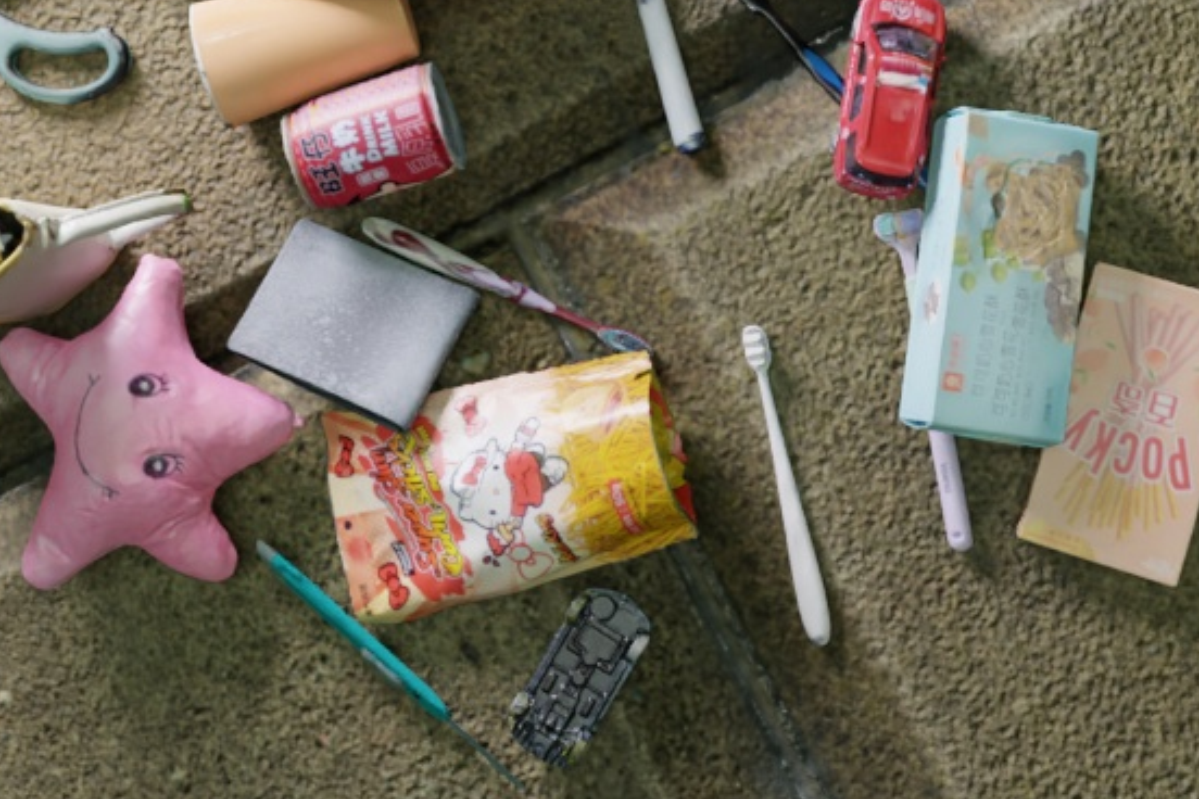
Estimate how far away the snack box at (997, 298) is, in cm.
107.3
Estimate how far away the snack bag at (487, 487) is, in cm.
113.3
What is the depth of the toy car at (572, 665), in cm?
112.1
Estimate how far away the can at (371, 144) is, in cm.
116.1
